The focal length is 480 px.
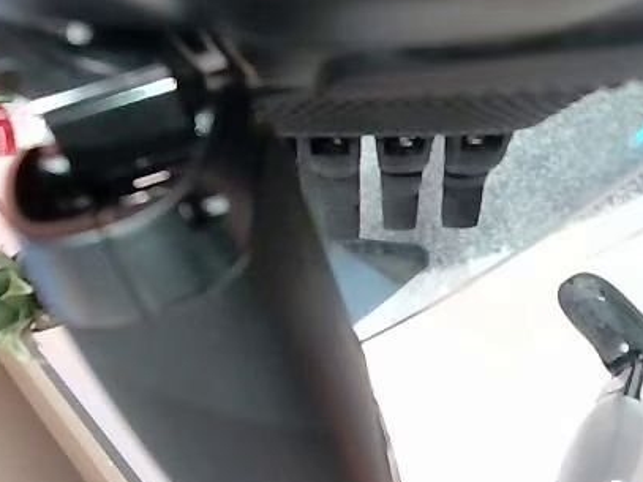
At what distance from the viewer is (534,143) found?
1.802 ft

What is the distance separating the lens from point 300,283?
58 mm

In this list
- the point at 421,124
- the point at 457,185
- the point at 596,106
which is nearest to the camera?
the point at 421,124

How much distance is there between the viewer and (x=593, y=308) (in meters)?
0.51

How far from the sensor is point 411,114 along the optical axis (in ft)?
0.22

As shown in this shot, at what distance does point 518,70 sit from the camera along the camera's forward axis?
0.06 m

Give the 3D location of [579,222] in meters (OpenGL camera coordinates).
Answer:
(0.298, 0.022, -0.533)

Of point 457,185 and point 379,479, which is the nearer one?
point 379,479

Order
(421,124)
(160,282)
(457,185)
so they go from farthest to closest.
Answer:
(457,185) > (421,124) > (160,282)

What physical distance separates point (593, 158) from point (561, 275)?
139 mm

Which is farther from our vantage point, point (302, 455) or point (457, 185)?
point (457, 185)

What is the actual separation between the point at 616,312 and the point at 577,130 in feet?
0.68

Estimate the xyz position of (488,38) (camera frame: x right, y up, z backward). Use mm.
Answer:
(18, 22, -51)

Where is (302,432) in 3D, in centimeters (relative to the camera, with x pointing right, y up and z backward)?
(-0.2, -2.5, -6.1)

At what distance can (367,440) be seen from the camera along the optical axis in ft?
0.23

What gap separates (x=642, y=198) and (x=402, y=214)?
46.0 cm

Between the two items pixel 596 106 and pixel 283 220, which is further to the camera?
pixel 596 106

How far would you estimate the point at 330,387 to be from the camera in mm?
62

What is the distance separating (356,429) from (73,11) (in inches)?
2.33

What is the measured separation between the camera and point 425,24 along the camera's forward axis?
5.0 cm

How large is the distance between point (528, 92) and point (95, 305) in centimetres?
5.7

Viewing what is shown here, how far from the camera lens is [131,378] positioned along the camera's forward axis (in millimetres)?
57
